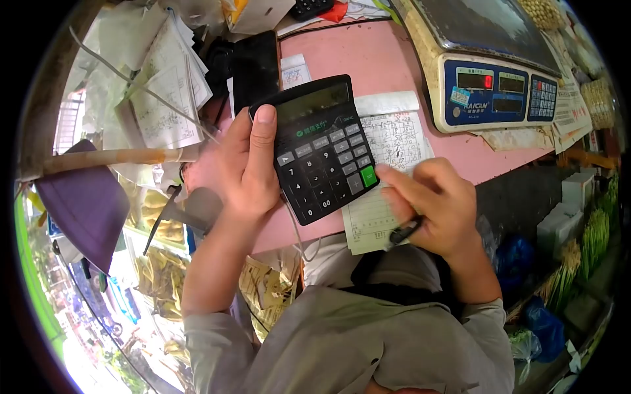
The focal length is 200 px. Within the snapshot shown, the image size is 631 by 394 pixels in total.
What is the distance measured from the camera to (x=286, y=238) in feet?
0.962

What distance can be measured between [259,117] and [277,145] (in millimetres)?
39

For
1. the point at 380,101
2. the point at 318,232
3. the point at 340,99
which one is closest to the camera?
the point at 340,99

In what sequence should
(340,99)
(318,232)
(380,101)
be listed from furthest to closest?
(318,232) > (380,101) > (340,99)

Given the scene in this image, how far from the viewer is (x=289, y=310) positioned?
0.311 metres

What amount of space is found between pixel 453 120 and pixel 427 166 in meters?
0.092

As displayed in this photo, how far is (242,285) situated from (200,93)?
0.760 m

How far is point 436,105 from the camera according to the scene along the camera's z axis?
20.6 centimetres

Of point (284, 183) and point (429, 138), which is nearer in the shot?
point (284, 183)

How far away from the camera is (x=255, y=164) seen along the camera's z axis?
183 mm

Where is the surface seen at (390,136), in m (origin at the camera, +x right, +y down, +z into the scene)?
(0.088, -0.082, 0.251)

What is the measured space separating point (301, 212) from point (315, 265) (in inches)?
11.72

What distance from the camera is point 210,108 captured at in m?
0.280

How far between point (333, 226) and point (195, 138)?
23.4 cm

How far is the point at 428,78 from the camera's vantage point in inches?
7.82

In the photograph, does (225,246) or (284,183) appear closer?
(284,183)

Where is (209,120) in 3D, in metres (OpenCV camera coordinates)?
(-0.191, -0.129, 0.282)

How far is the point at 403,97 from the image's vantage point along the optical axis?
233 millimetres

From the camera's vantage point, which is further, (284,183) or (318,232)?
(318,232)

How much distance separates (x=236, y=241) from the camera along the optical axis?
243mm

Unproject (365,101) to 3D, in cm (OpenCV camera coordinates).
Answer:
(5.4, -12.7, 24.2)

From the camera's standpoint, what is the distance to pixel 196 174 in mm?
305

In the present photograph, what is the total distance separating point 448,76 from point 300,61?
20.6 cm
